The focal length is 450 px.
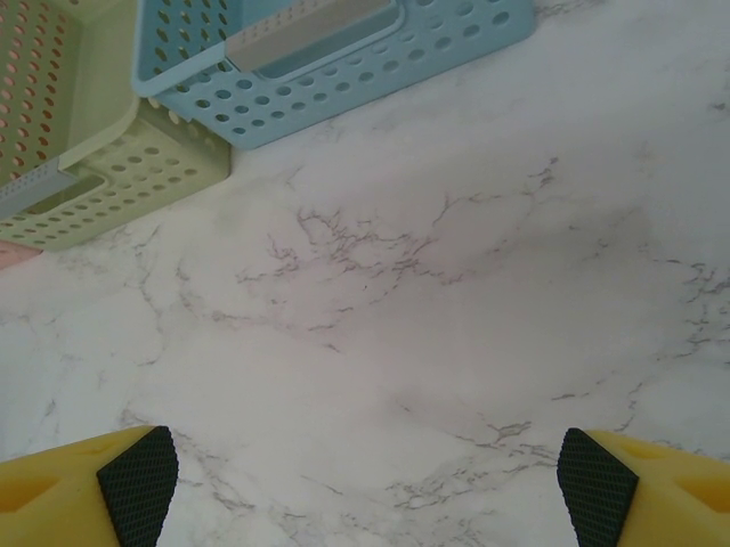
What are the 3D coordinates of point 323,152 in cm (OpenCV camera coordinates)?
(-2.6, -7.8, 27.9)

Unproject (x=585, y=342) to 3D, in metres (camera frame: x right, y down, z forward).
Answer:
(0.092, 0.027, 0.187)

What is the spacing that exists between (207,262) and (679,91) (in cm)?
27.5

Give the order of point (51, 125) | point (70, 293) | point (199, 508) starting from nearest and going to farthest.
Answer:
point (199, 508)
point (70, 293)
point (51, 125)

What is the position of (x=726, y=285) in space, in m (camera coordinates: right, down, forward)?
(0.138, 0.003, 0.171)

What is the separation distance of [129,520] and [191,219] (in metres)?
0.27

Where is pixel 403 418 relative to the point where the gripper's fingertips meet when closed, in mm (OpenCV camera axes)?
(18, 32, 120)

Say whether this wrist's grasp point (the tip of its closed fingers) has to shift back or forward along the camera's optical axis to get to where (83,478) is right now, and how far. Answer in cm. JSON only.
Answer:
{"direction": "back", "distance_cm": 2.4}

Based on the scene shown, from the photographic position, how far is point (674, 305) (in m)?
0.18

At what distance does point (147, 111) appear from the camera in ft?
0.80

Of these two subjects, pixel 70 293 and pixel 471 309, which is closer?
pixel 471 309

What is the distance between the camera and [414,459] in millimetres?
206

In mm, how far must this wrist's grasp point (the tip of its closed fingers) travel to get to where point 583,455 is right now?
42

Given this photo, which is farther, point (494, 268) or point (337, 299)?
point (337, 299)

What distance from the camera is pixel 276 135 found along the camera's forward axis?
0.29m

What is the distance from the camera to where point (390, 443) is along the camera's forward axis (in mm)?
213

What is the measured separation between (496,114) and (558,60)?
39 mm

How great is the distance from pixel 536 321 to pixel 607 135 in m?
0.09

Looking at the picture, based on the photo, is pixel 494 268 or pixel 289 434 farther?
pixel 289 434

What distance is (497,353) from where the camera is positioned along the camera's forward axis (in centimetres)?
20.2

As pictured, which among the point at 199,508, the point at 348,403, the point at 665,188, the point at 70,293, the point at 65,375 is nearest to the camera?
the point at 665,188

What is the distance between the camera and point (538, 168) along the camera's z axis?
8.50 inches

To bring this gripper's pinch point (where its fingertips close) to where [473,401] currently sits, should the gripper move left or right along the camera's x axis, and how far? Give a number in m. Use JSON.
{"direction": "right", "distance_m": 0.048}

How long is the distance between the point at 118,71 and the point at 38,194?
19.8 centimetres

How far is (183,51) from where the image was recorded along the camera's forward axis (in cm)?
27.8

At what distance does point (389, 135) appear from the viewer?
260mm

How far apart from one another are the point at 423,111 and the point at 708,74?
0.429 feet
